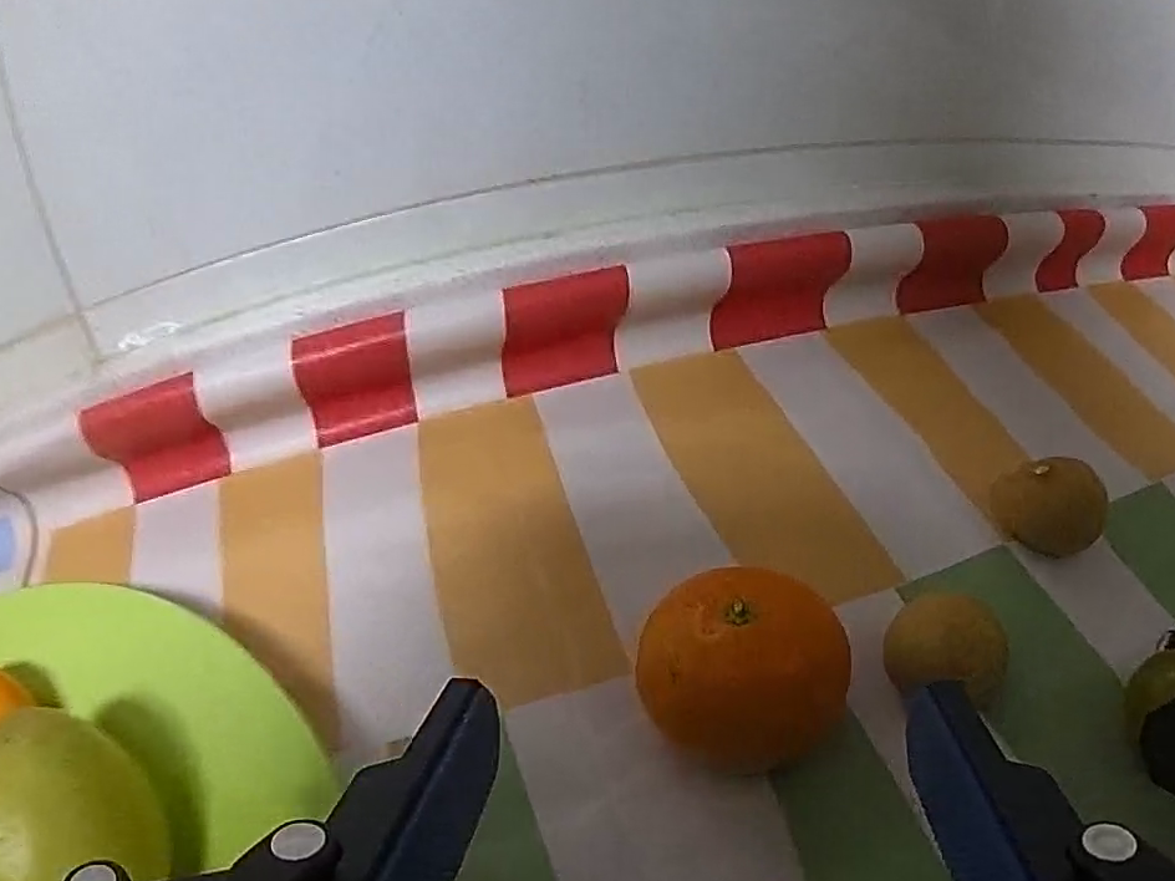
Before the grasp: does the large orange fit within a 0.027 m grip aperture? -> No.
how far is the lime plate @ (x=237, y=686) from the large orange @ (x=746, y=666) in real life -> Approx. 0.108 m.
